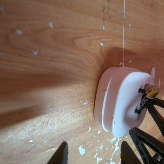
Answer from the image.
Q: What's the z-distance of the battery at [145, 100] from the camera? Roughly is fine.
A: roughly 16 centimeters
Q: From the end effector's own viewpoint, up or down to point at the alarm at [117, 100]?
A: up
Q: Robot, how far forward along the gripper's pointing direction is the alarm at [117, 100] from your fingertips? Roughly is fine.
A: roughly 5 centimeters
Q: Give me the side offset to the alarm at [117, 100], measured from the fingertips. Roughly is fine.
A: 3 centimeters to the right
